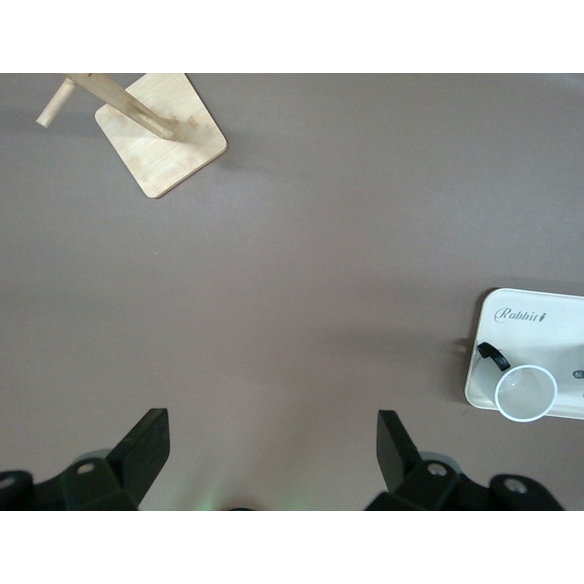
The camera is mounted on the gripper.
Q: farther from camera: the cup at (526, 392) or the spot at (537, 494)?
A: That would be the cup at (526, 392).
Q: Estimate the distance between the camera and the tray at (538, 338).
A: 24.3 inches from the camera.
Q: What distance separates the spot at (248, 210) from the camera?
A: Somewhere near 23.4 inches.
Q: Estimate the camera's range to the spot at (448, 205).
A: Somewhere near 23.0 inches.
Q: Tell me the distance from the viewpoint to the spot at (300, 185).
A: Roughly 23.0 inches.
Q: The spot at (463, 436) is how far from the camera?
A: Close to 25.8 inches.
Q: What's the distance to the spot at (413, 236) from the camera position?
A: I'd say 23.4 inches.
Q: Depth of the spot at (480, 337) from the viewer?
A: I'd say 24.3 inches.
